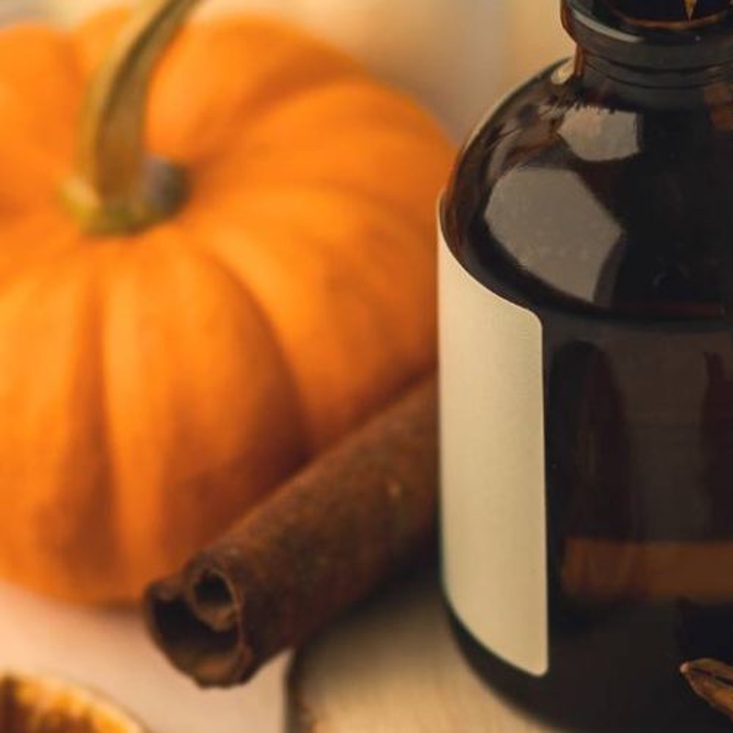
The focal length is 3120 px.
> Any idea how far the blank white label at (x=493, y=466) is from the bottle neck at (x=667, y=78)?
roughly 5 cm
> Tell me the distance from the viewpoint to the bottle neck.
roughly 31 cm
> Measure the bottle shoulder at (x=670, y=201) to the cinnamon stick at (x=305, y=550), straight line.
roughly 7 cm
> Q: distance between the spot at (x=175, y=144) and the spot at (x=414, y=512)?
roughly 6 cm
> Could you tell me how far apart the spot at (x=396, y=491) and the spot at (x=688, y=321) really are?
roughly 6 cm
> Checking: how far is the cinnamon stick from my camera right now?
roughly 35 cm
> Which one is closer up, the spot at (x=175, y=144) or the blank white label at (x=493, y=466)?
the blank white label at (x=493, y=466)
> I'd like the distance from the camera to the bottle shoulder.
roughly 31 cm
